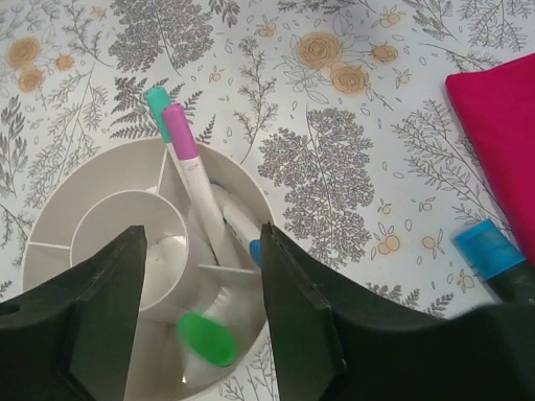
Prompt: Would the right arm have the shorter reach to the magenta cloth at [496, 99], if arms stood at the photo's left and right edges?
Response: yes

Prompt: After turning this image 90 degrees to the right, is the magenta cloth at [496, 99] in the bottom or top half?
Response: bottom

